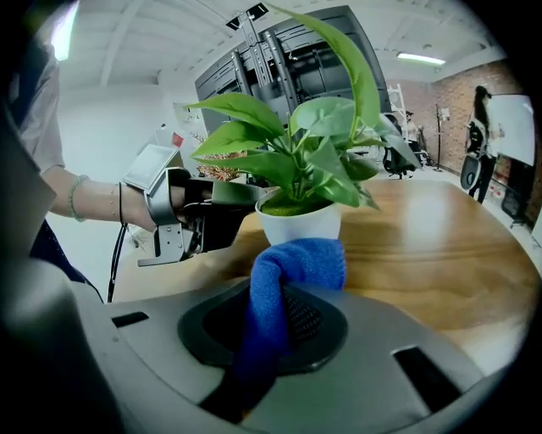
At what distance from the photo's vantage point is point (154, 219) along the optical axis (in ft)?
0.359

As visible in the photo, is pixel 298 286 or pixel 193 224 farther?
pixel 193 224

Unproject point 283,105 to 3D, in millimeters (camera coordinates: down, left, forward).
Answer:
(-536, -64, 505)

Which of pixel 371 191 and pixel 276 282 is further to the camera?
pixel 371 191

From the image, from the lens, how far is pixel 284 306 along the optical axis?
84mm

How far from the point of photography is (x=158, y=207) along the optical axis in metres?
0.107

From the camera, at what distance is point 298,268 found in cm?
9.9

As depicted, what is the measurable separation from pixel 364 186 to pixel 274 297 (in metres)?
0.381

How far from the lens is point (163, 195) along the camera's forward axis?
0.108 m

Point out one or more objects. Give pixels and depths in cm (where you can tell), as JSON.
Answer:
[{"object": "flower pot", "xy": [298, 226]}, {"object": "blue cloth", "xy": [292, 267], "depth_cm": 9.8}]

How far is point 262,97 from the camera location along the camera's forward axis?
51.9 centimetres

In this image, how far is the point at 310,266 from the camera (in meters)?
0.101

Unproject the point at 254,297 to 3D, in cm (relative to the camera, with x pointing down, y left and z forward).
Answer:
(5.9, 1.1, 8.4)

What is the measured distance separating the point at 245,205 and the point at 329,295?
125mm

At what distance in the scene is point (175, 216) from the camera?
0.396ft

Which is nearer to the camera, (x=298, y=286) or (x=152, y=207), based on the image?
(x=298, y=286)

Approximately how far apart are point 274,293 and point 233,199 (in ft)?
0.349

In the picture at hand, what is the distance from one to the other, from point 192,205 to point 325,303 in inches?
6.13
